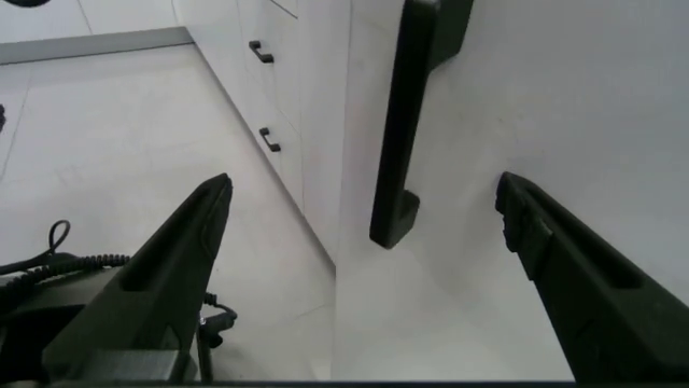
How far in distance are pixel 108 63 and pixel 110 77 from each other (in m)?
0.19

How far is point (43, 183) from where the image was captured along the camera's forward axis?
104.8 cm

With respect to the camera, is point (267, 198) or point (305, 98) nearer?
point (305, 98)

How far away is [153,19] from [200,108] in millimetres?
688

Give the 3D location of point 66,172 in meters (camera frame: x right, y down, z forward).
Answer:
(-0.848, -0.069, 1.081)

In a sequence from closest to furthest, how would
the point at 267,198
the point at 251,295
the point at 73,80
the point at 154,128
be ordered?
the point at 251,295, the point at 267,198, the point at 154,128, the point at 73,80

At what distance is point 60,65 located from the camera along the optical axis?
1.69 m

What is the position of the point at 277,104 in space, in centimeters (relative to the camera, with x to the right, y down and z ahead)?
(-14.3, -20.3, 78.4)

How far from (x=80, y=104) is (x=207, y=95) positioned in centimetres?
50.7

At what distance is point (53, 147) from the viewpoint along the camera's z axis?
1188mm

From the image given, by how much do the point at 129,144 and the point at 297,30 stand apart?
0.89 m

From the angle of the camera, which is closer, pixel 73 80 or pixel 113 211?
pixel 113 211

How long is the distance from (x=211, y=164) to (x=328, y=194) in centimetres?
60.0

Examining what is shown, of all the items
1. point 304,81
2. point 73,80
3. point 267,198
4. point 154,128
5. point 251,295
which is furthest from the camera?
point 73,80

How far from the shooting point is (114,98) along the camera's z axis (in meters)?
1.42

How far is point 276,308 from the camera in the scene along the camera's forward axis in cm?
75.9

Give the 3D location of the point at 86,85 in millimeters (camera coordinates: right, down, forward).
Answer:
(-1103, -476, 1517)

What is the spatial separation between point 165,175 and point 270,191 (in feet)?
1.09

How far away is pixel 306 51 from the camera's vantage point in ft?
1.81

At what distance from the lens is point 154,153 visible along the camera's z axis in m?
1.14

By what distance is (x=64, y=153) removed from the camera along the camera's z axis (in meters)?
1.15

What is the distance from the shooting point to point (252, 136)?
120.8 centimetres

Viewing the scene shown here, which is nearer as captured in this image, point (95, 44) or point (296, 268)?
point (296, 268)
